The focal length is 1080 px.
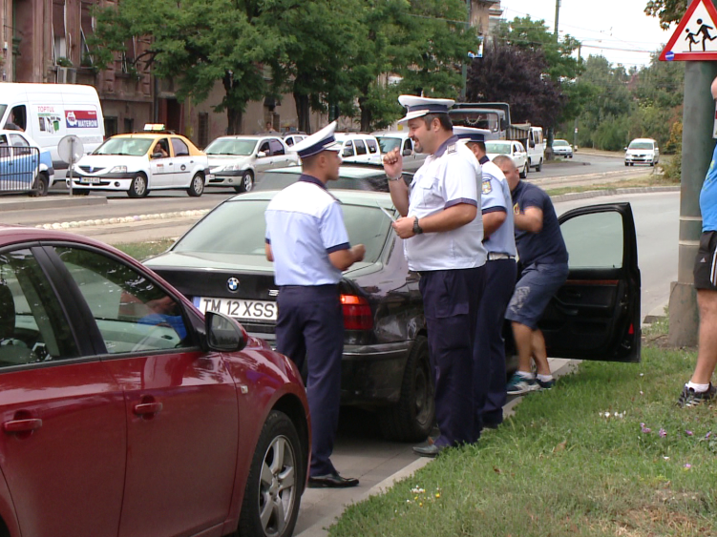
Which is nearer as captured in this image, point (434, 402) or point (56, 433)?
point (56, 433)

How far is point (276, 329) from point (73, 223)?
49.3 feet

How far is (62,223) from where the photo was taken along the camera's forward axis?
64.0 ft

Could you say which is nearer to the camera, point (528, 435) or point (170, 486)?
point (170, 486)

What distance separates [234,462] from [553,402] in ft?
9.98

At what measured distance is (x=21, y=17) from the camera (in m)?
39.0

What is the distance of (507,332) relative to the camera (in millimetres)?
7695

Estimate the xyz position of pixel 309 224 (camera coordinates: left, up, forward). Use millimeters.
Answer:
(231, 208, 5141)

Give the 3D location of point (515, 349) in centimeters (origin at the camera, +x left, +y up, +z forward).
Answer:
(-115, -60, 792)

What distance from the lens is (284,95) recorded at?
179ft

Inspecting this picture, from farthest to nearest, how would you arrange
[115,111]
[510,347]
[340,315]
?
1. [115,111]
2. [510,347]
3. [340,315]

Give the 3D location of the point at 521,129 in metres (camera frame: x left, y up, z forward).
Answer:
(-8.65, 7.39, 57.21)

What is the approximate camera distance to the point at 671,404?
20.6 ft

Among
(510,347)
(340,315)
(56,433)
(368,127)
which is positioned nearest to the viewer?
(56,433)

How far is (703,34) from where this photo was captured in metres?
7.80

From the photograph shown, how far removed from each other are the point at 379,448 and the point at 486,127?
4244 centimetres

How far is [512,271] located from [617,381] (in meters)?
1.36

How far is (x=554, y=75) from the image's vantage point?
79.3 meters

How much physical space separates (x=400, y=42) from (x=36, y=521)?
56.8 metres

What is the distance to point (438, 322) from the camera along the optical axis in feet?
18.3

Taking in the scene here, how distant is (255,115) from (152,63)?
10134mm

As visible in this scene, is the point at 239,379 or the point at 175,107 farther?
the point at 175,107

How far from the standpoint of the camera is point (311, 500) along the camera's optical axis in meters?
5.37
